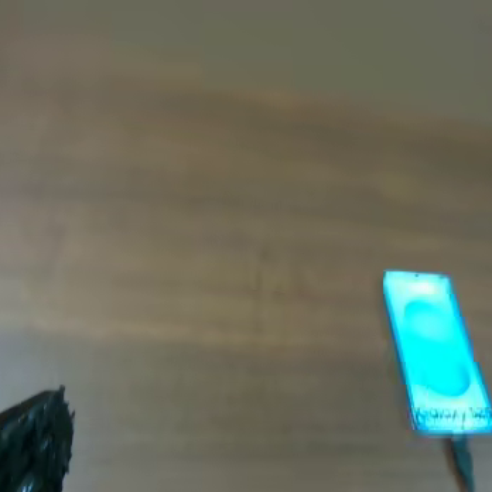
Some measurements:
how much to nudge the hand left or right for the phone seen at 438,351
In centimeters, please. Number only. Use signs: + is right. +12.2
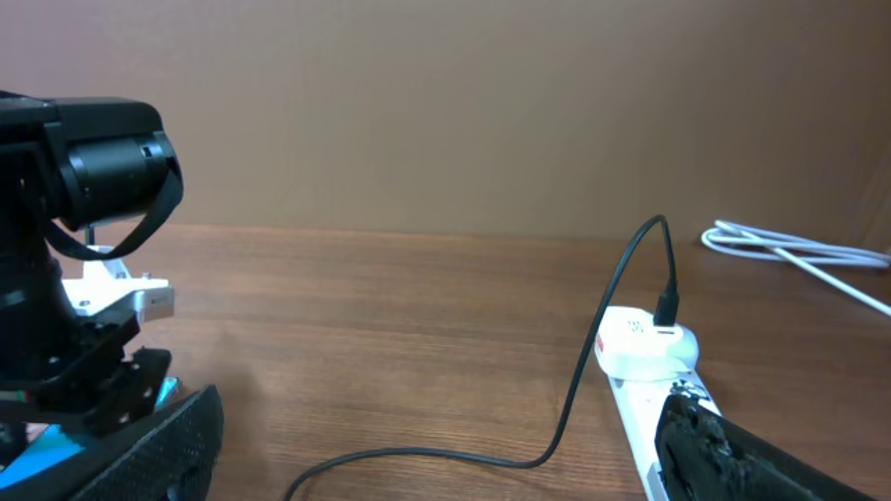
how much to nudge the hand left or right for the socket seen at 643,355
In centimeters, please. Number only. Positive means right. +14.6
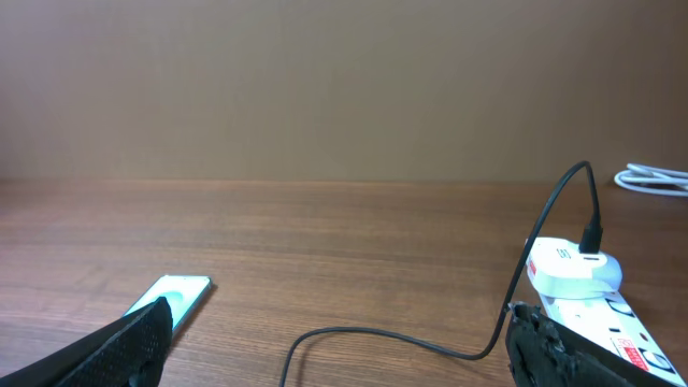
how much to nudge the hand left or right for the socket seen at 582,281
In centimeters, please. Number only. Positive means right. +21.0
